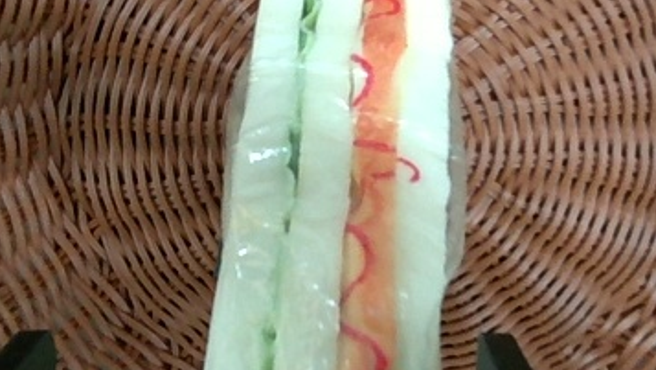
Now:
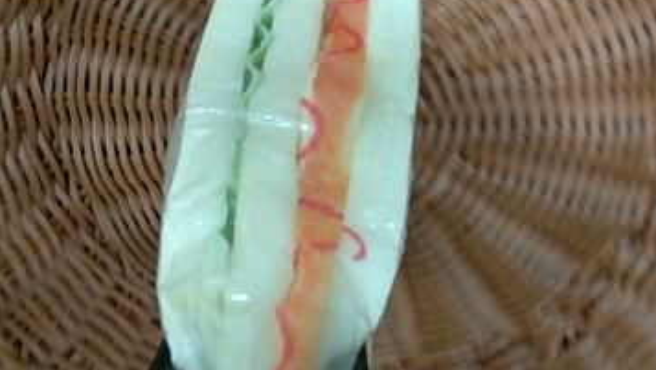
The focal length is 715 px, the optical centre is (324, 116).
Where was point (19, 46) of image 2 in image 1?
[37, 64]
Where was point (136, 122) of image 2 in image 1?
[159, 147]
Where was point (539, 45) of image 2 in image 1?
[577, 69]
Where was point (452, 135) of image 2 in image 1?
[490, 158]
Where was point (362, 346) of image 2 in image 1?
on the gripper
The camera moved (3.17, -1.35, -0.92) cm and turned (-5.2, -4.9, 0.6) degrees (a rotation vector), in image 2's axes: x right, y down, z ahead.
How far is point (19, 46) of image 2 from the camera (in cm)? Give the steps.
In image 1: (37, 64)
Lens distortion: small
Without the rotation = (37, 64) rotated by (5.2, 4.9, -0.6) degrees = (102, 3)
Parallax in x = 102 - 19 = 83 px
Pixels from centre = 102 - 324 = -222 px
Depth = (focal length · move right - pixels from centre · move ahead) / parallax = (715 · 3.17 - (-222) · (-0.92)) / 83 = (2266.55 - 204.24) / 83 = 2062.31 / 83 = 24.8 cm
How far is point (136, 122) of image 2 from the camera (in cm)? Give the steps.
In image 1: (159, 147)
Lens distortion: small
Without the rotation = (159, 147) rotated by (5.2, 4.9, -0.6) degrees = (222, 83)
Parallax in x = 222 - 136 = 86 px
Pixels from centre = 222 - 324 = -102 px
Depth = (focal length · move right - pixels from centre · move ahead) / parallax = (715 · 3.17 - (-102) · (-0.92)) / 86 = (2266.55 - 93.84) / 86 = 2172.71 / 86 = 25.3 cm
